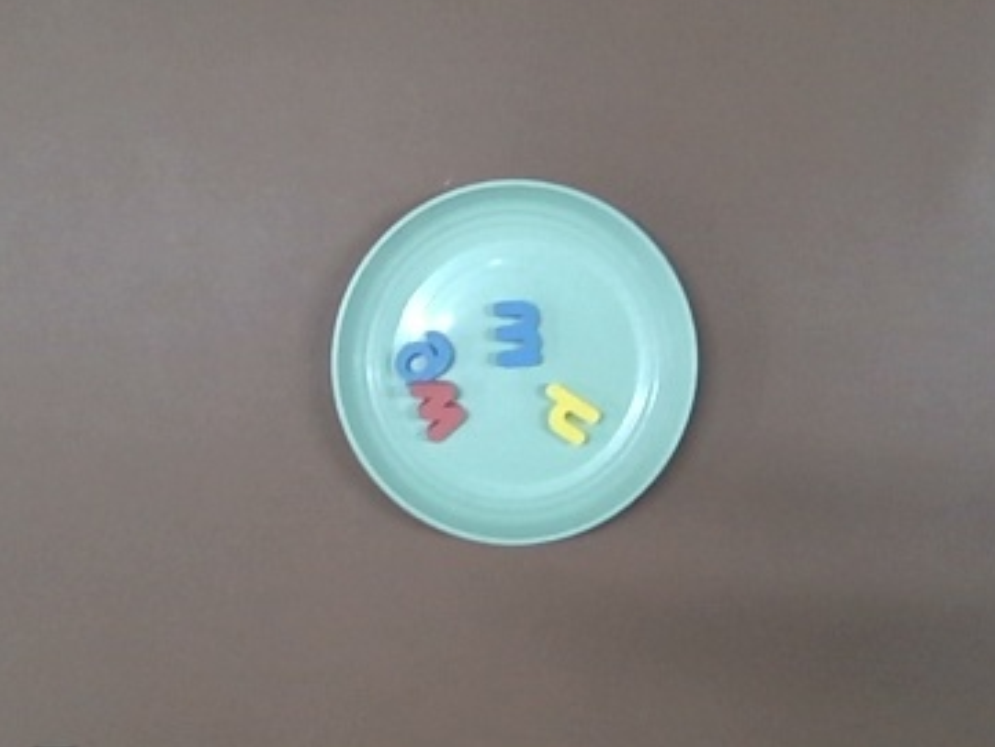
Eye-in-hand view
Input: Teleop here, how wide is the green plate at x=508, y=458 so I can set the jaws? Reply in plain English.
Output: roughly 20.0 cm
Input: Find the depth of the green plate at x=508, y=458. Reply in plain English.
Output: Roughly 60.9 cm.
